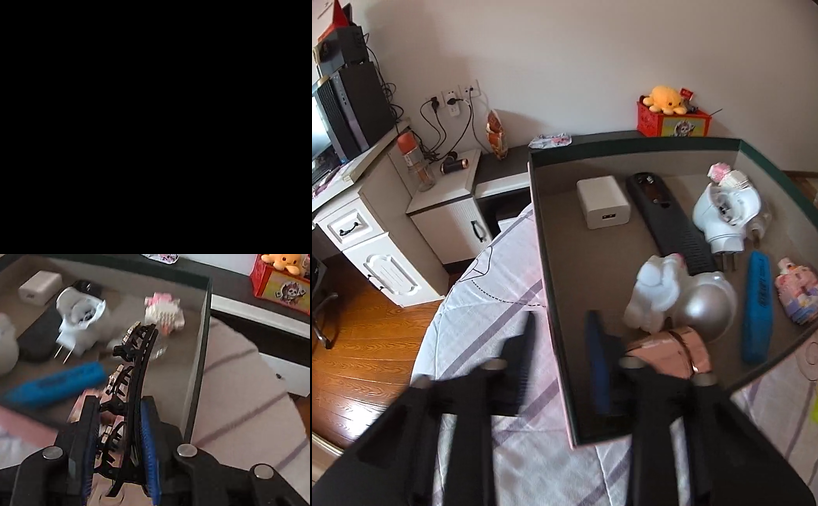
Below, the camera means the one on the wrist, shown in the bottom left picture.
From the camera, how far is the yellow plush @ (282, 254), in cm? 86.7 centimeters
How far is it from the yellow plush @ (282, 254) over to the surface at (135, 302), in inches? 34.4 inches
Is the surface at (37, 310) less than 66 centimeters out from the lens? Yes
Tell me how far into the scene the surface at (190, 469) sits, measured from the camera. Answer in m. 0.075 meters
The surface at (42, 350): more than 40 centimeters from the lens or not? No
